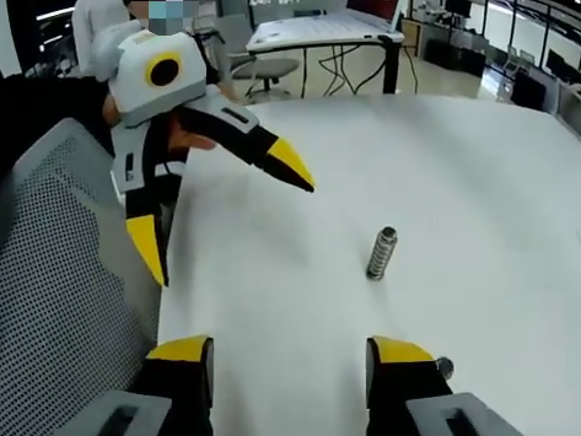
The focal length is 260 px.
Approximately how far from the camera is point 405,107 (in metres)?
0.461

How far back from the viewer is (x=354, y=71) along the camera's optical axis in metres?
2.966

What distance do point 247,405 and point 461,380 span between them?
0.552 feet

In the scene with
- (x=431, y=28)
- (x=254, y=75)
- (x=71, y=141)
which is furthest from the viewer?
(x=431, y=28)

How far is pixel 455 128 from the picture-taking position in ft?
1.334

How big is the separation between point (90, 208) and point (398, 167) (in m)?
0.367

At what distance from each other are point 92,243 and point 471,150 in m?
0.539

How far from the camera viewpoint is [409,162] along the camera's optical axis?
1.085 ft

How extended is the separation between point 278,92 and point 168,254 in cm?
241.4

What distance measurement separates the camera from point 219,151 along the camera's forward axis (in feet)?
1.240

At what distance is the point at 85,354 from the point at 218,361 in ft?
0.390

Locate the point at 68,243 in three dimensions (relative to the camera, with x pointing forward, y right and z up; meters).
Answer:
(0.168, -0.197, -0.021)

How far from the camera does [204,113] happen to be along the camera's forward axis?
201mm

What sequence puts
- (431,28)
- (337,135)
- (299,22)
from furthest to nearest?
1. (431,28)
2. (299,22)
3. (337,135)

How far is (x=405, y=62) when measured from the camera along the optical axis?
11.689 feet

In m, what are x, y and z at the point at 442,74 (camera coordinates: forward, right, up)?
(3.298, 2.535, 2.394)

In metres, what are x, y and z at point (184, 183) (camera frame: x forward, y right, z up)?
(0.331, -0.142, 0.047)

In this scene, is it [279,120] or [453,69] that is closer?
[279,120]

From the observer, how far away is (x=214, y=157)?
367 millimetres

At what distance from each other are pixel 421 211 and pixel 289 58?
2362 millimetres

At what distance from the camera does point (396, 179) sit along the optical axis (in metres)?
0.308

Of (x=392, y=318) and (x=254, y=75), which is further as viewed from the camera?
(x=254, y=75)

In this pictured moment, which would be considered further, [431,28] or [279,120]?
[431,28]
